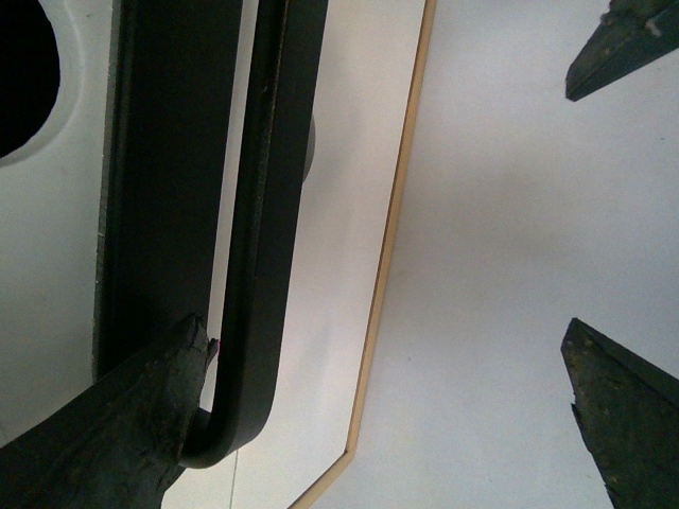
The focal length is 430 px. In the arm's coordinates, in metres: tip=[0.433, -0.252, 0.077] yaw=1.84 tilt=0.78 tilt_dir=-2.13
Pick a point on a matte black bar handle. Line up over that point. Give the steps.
Matte black bar handle: pixel (270, 212)
Where the gripper would land: (503, 310)
Offset right in the image ≈ -0.004 m
Offset up in the image ≈ 0.028 m
Image right, in the arm's axes = (cos(yaw), sin(yaw)) = (cos(1.84), sin(1.84)) = (-0.266, 0.964)
Image up, in the arm's axes = (-sin(yaw), cos(yaw)) = (-0.964, -0.266)
Move = offset right × image right + offset up × image up = -0.004 × (-0.266, 0.964) + 0.028 × (-0.964, -0.266) = (-0.026, -0.011) m
New position = tip + move = (0.433, -0.252) + (-0.026, -0.011) = (0.407, -0.263) m
Distance to move = √((-0.026)² + (-0.011)²) = 0.028 m
Lined up before the move (within 0.02 m)? 0.028 ≥ 0.02, so no
